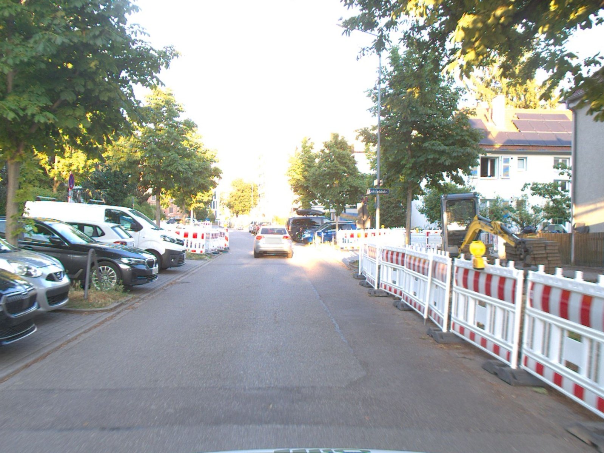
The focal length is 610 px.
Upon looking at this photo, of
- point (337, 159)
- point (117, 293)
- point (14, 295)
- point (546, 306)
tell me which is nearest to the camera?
point (546, 306)

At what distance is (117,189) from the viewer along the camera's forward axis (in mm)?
56505

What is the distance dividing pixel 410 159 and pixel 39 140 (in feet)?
48.8

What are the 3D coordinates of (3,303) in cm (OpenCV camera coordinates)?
(-314, 78, 636)

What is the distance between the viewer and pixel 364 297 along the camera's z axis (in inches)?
511

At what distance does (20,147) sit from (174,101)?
14.7 m

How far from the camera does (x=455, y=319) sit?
848 cm

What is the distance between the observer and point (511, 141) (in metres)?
38.9

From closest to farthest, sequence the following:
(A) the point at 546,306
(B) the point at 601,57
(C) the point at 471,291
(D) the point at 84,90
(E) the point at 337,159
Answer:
(A) the point at 546,306, (C) the point at 471,291, (B) the point at 601,57, (D) the point at 84,90, (E) the point at 337,159

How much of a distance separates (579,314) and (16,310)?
5.74 m

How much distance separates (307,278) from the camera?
17419 millimetres

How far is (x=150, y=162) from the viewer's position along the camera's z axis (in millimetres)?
24629

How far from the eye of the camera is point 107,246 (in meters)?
13.1

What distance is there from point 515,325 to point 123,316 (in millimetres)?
6430

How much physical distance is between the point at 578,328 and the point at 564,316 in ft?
0.82

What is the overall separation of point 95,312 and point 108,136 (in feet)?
16.3

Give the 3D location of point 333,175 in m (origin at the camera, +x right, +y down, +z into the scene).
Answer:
(2.05, -3.18, 39.88)

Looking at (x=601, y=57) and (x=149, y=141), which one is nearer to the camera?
(x=601, y=57)

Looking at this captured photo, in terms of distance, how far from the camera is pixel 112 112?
12.7m

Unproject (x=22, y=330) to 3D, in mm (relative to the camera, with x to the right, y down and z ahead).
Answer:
(-3169, 1124, 6860)

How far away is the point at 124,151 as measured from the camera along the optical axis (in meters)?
25.4

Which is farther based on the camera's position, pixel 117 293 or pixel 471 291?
pixel 117 293
